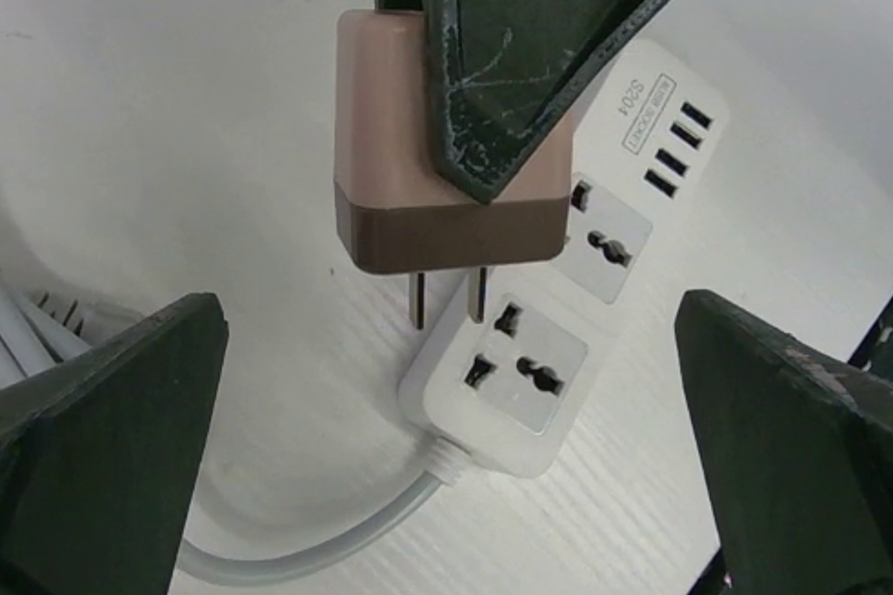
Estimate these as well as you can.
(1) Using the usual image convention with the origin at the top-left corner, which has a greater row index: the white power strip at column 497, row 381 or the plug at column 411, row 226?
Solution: the white power strip
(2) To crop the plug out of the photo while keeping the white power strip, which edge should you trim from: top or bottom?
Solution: top
